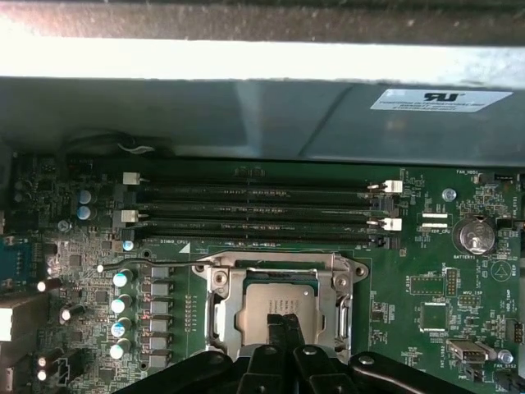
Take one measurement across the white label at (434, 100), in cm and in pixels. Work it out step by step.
Actual size ≈ 3.0 cm
Opposite edges: (378, 99), (495, 102)
Size in the image = √((495 - 378)² + (102 - 99)²) = 117 px
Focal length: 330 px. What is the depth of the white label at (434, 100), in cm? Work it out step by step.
Distance from the camera = focal length · actual size / size in the image = 330 · 3.0 / 117 = 8.5 cm
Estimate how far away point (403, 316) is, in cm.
19.1
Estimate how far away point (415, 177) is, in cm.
19.3
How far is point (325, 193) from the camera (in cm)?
19.0
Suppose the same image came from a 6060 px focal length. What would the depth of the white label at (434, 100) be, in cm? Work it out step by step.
Distance from the camera = focal length · actual size / size in the image = 6060 · 3.0 / 117 = 155.4 cm
